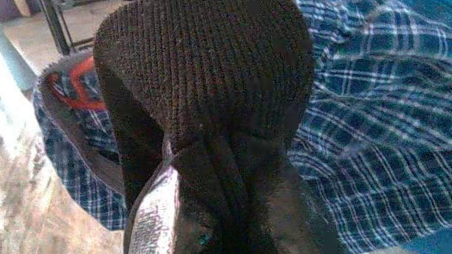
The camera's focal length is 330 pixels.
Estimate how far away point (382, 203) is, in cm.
30.6
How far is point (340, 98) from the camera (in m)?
0.214
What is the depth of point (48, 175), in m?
0.885
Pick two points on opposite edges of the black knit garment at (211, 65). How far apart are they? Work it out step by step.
Actual span ≈ 4.6 cm
Edge pixels: (119, 77), (311, 53)
Span in the image = √((311 - 119)² + (77 - 53)²) = 193 px
